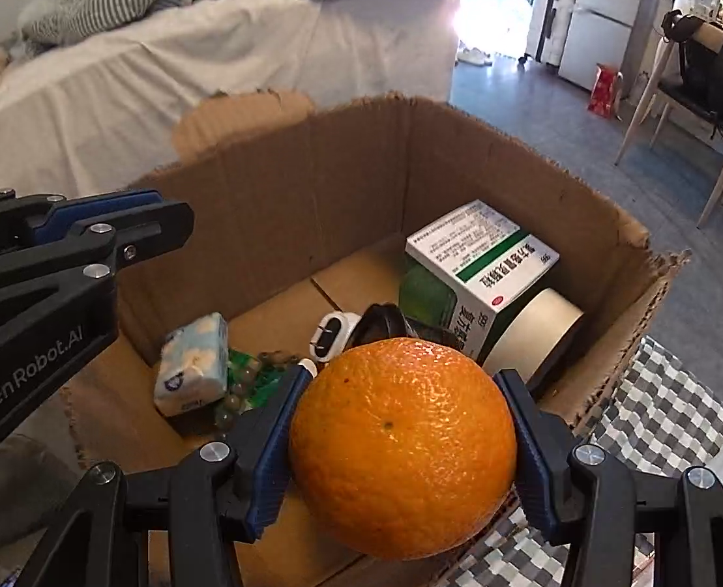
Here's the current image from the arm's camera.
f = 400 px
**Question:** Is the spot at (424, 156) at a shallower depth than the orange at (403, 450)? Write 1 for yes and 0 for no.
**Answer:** 0

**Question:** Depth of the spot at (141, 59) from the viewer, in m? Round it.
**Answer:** 0.72

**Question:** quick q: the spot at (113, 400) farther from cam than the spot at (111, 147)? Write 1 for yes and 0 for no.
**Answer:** 0

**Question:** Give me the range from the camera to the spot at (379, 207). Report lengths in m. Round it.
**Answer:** 0.34

